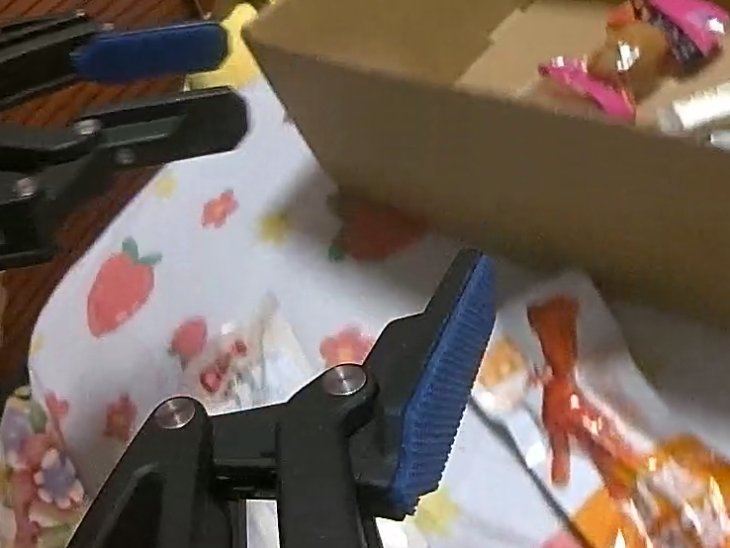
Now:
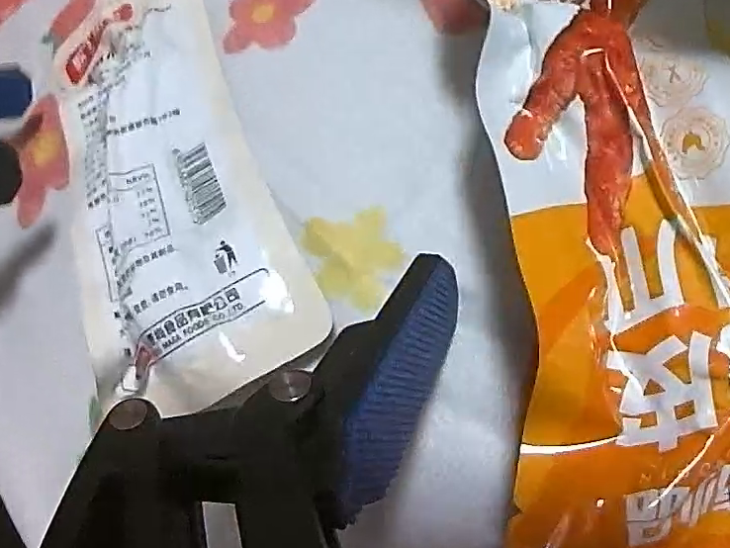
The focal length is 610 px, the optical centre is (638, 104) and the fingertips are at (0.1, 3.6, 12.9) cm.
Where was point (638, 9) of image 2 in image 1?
[574, 359]
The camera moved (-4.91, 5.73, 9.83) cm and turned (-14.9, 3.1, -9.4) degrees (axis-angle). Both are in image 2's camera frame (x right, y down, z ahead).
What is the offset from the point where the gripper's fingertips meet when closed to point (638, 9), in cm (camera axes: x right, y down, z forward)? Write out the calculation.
Match in image 1: (574, 359)
Lens distortion: too large to triangulate
Depth by eye ≈ 14.4 cm
Right of the camera = (x − centre x) × depth ÷ focal length = (638 − 638) × 14.4 ÷ 610 = 0.0 cm
Down from the camera = (y − centre y) × depth ÷ focal length = (9 − 104) × 14.4 ÷ 610 = -2.2 cm
Offset = (right, down, depth) − fingertips = (0.0, -2.2, 14.4) − (0.1, 3.6, 12.9) = (-0.1, -5.8, 1.5) cm
Between the fingers? no
